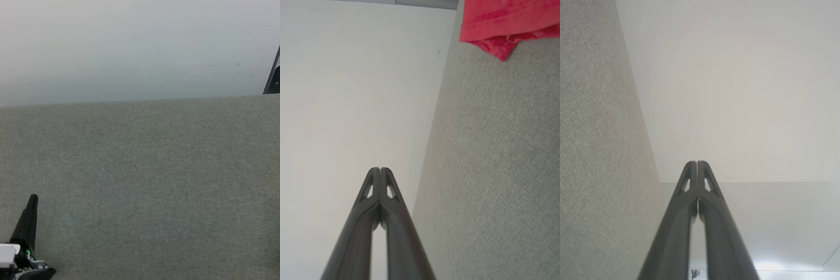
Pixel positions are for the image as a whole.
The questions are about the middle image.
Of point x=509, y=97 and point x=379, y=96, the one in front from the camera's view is point x=509, y=97.
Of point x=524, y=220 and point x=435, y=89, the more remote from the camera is point x=435, y=89.
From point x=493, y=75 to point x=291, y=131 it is 24 inches.
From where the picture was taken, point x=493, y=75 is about 8 inches away.
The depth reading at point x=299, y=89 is 21 inches.
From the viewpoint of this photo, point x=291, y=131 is 22 inches away.
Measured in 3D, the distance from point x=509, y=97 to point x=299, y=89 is 23 inches.
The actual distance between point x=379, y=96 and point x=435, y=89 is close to 7 inches.
